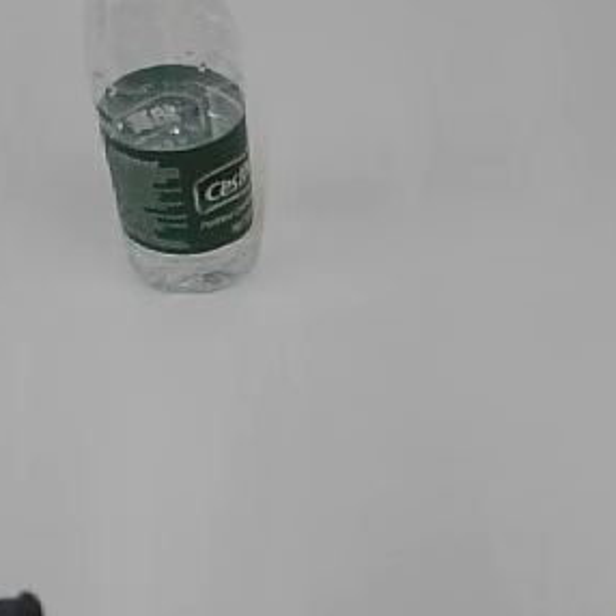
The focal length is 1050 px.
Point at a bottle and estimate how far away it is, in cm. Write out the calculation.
Position in the image: (158, 24)
Edge pixels: (98, 117), (243, 99)
Size in the image = √((243 - 98)² + (117 - 99)²) = 146 px
Real size ≈ 5.6 cm
Distance = focal length × real size / size in the image = 1050 × 5.6 / 146 = 40.3 cm
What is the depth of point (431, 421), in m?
0.41
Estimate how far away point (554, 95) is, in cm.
54.2
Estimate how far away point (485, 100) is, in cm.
54.3
